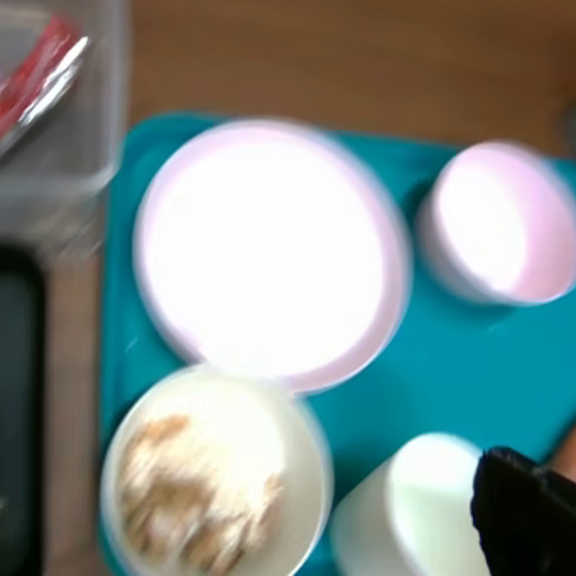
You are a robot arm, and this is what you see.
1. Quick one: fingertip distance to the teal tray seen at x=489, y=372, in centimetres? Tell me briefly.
Roughly 36.4 centimeters.
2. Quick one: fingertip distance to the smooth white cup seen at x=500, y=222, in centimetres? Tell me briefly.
Roughly 41.2 centimeters.
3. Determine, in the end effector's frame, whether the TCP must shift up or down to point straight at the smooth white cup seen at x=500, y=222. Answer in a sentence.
It's down in the gripper's frame.
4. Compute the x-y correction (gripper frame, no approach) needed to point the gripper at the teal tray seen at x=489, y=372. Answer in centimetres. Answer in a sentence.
It's 20.0 centimeters right and 16.7 centimeters down.
